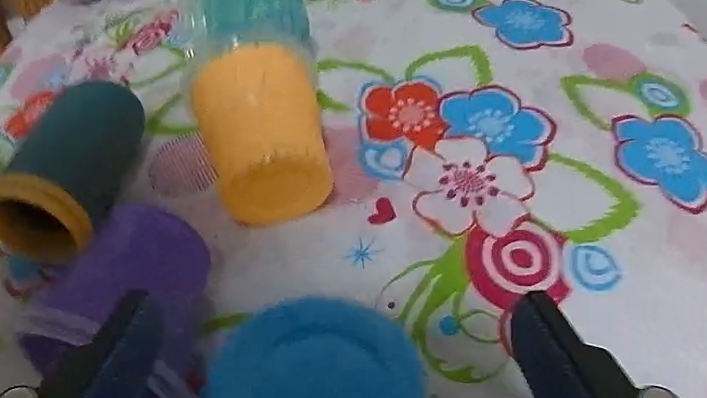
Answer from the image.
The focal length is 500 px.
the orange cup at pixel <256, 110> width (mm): 57
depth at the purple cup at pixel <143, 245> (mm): 180
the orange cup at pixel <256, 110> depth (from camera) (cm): 23.0
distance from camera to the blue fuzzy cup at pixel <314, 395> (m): 0.108
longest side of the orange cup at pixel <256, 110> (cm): 9.2
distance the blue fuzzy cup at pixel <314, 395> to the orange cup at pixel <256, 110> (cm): 14.9
